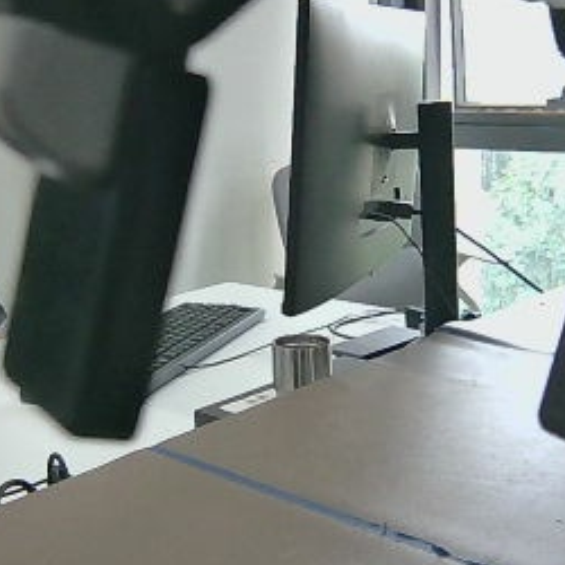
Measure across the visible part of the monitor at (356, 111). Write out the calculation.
True span ≈ 31.8 cm
Opposite edges: (344, 289), (364, 3)
Span in the image = √((364 − 344)² + (289 − 3)²) = 287 px
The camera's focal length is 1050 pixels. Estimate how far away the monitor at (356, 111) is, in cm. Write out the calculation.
Distance from the camera = focal length × true span ÷ span in the image = 1050 × 31.8 ÷ 287 = 116.3 cm
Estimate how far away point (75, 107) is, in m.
0.158
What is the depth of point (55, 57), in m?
0.156
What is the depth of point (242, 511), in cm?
68.6
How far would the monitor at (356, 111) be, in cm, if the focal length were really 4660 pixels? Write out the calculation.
Distance from the camera = focal length × true span ÷ span in the image = 4660 × 31.8 ÷ 287 = 516.3 cm
